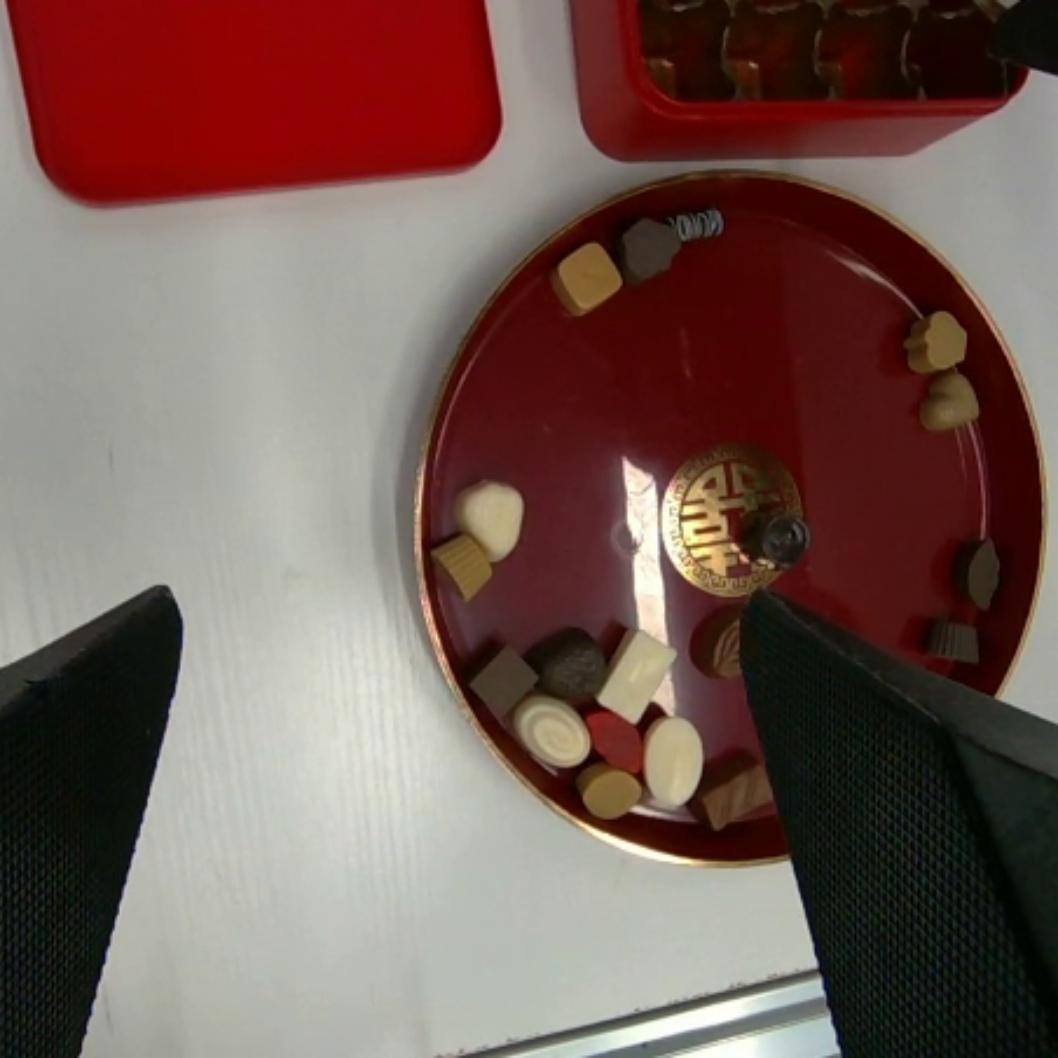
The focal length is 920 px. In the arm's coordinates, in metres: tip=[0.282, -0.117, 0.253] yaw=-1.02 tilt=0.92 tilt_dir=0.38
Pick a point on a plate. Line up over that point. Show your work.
Plate: pixel (745, 378)
Spot straight below the gripper: (339, 561)
Error right in the picture ≈ 0.182 m
Error up in the picture ≈ 0.081 m
Picture right, in the arm's axes = (cos(yaw), sin(yaw)) = (cos(-1.02), sin(-1.02)) = (0.523, -0.852)
Picture up, in the arm's axes = (-sin(yaw), cos(yaw)) = (0.852, 0.523)
Move = error right × picture right + error up × picture up = 0.182 × (0.523, -0.852) + 0.081 × (0.852, 0.523) = (0.164, -0.113) m
Goal = tip + move = (0.282, -0.117) + (0.164, -0.113) = (0.446, -0.230) m
Distance to move = √(0.164² + (-0.113)²) = 0.199 m
Already lined up (within 0.02 m)? 0.199 ≥ 0.02, so no
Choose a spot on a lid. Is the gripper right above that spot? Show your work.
Lid: pixel (193, 64)
Spot straight below the gripper: (339, 561)
Error right in the picture ≈ -0.060 m
Error up in the picture ≈ 0.199 m
Picture right, in the arm's axes = (cos(yaw), sin(yaw)) = (cos(-1.02), sin(-1.02)) = (0.523, -0.852)
Picture up, in the arm's axes = (-sin(yaw), cos(yaw)) = (0.852, 0.523)
Move = error right × picture right + error up × picture up = -0.060 × (0.523, -0.852) + 0.199 × (0.852, 0.523) = (0.138, 0.155) m
Goal = tip + move = (0.282, -0.117) + (0.138, 0.155) = (0.420, 0.038) m
Distance to move = √(0.138² + 0.155²) = 0.208 m
Lined up (within 0.02 m)? 0.208 ≥ 0.02, so no
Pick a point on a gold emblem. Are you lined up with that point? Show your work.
Gold emblem: pixel (729, 483)
Spot straight below the gripper: (339, 561)
Error right in the picture ≈ 0.174 m
Error up in the picture ≈ 0.033 m
Picture right, in the arm's axes = (cos(yaw), sin(yaw)) = (cos(-1.02), sin(-1.02)) = (0.523, -0.852)
Picture up, in the arm's axes = (-sin(yaw), cos(yaw)) = (0.852, 0.523)
Move = error right × picture right + error up × picture up = 0.174 × (0.523, -0.852) + 0.033 × (0.852, 0.523) = (0.119, -0.131) m
Goal = tip + move = (0.282, -0.117) + (0.119, -0.131) = (0.401, -0.248) m
Distance to move = √(0.119² + (-0.131)²) = 0.177 m
Lined up (within 0.02 m)? 0.177 ≥ 0.02, so no
